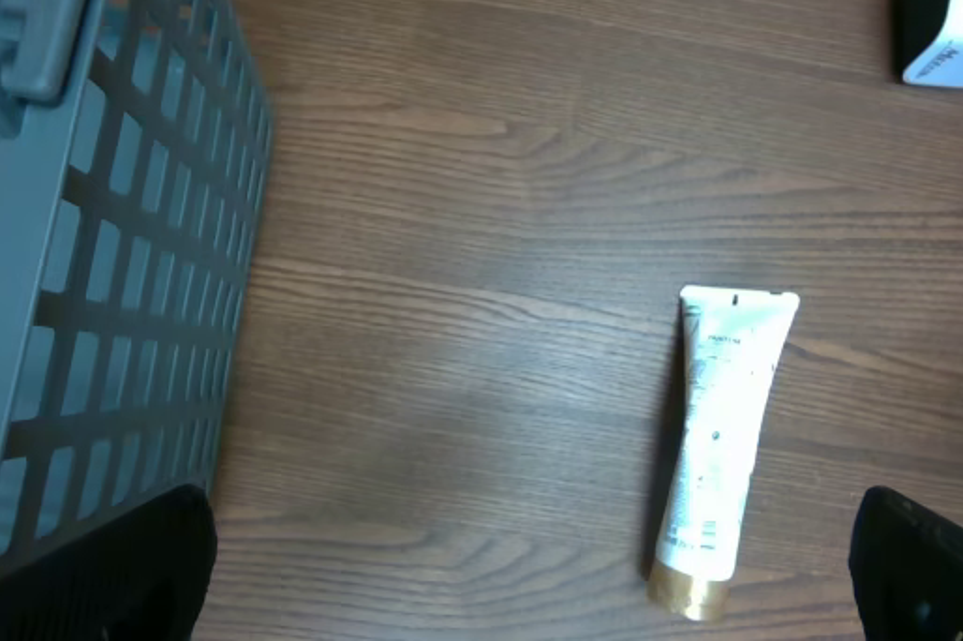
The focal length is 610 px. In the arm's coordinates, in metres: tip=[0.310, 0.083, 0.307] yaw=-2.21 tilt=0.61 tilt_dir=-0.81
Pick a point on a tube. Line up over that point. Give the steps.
Tube: pixel (735, 319)
Spot straight below the gripper: (467, 422)
Error right in the image ~ 0.174 m
Error up in the image ~ 0.068 m
Image right, in the arm's axes = (cos(yaw), sin(yaw)) = (cos(-2.21), sin(-2.21)) = (-0.597, -0.803)
Image up, in the arm's axes = (-sin(yaw), cos(yaw)) = (0.803, -0.597)
Move = error right * image right + error up * image up = 0.174 * (-0.597, -0.803) + 0.068 * (0.803, -0.597) = (-0.049, -0.180) m
Target = tip + move = (0.310, 0.083) + (-0.049, -0.180) = (0.261, -0.097) m
Length of the move = sqrt((-0.049)**2 + (-0.180)**2) = 0.187 m
Lined up already (within 0.02 m)? 0.187 >= 0.02, so no
